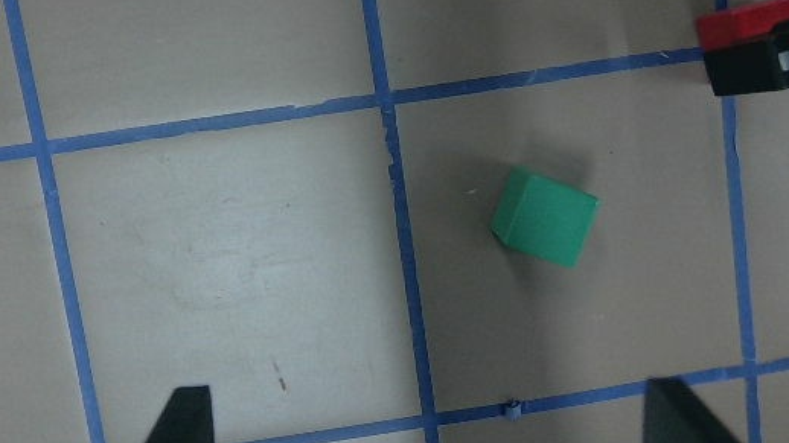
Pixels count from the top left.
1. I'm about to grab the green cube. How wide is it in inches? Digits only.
2.3
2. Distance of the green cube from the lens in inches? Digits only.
17.5
